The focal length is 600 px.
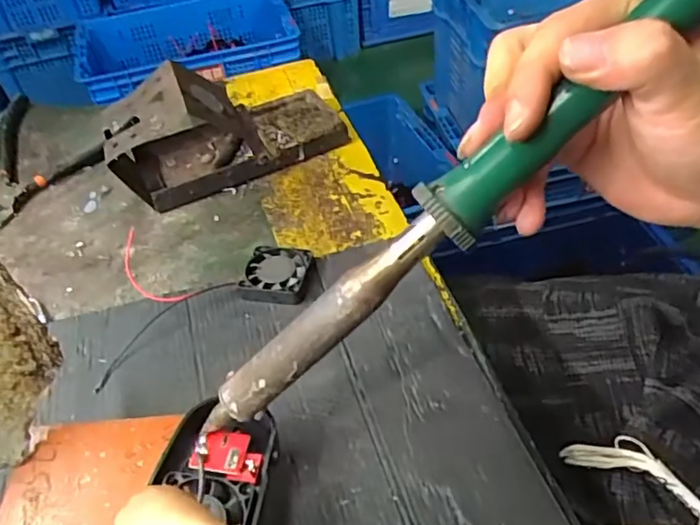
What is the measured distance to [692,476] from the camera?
34.0cm

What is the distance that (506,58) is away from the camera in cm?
25.0

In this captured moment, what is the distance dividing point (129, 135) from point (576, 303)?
1.080 feet

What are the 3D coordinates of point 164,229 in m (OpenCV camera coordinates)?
(-0.134, -0.024, 0.434)

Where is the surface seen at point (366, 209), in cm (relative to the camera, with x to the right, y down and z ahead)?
(1.2, -3.8, 43.0)

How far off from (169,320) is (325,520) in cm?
15.7

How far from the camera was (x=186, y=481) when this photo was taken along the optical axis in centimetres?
25.7

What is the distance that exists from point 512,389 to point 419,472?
0.441 feet

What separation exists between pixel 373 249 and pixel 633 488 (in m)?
0.209

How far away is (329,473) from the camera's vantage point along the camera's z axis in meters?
0.292

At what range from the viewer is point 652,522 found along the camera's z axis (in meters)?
0.338

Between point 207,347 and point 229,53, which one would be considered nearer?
point 207,347

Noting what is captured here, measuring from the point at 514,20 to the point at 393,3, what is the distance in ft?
2.842

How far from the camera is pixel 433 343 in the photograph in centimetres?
34.0

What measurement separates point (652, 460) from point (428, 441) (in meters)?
0.141

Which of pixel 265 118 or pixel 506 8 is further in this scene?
pixel 506 8

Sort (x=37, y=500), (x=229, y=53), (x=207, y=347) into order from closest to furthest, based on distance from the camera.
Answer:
(x=37, y=500) < (x=207, y=347) < (x=229, y=53)

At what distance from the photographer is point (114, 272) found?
0.407 m

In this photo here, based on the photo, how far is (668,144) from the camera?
0.222m

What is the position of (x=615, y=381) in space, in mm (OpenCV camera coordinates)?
(170, 76, 384)

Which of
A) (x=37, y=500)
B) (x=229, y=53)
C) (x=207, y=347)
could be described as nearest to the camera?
(x=37, y=500)

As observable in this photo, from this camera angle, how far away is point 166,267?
1.337ft

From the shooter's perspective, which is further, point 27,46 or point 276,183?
point 27,46
